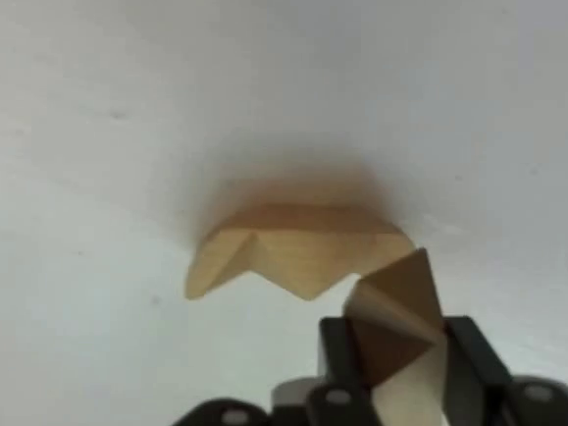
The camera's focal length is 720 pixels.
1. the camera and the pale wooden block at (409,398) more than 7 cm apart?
yep
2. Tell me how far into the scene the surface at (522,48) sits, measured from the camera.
Roughly 21.0 cm.
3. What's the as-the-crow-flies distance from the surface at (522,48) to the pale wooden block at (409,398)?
~11.1 cm
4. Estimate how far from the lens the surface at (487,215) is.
Roughly 22.9 cm from the viewpoint.
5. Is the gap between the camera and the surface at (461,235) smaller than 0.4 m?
yep
